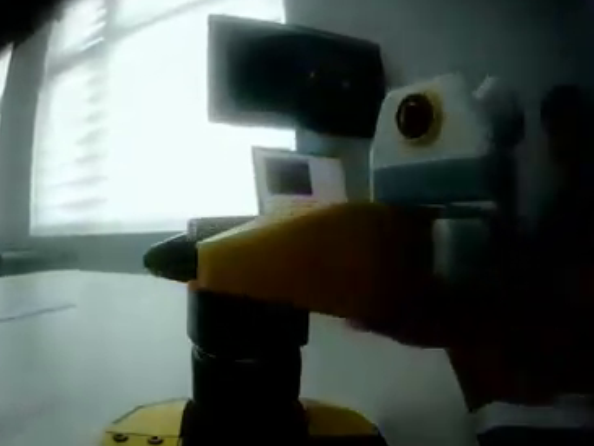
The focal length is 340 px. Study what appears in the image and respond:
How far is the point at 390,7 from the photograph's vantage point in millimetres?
1174

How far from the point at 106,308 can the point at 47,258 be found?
64.35 inches

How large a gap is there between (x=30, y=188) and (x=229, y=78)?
1.802m

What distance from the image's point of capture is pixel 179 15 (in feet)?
4.862

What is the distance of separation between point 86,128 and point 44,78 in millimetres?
781

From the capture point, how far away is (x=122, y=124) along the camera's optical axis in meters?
1.556

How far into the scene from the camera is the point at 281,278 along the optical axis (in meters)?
0.070

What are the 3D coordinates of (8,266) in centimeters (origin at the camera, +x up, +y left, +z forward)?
(-22.7, 172.4, 154.0)

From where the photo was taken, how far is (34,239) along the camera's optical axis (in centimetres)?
176.4

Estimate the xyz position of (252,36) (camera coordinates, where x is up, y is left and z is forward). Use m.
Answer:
(0.579, 0.110, 0.951)

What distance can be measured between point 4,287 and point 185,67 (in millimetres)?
1255

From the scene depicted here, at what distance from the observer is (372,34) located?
1197mm

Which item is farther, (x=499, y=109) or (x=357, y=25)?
(x=357, y=25)

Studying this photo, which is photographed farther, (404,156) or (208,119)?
(208,119)

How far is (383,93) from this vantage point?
1.143 meters

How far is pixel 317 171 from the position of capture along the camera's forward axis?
3.722ft
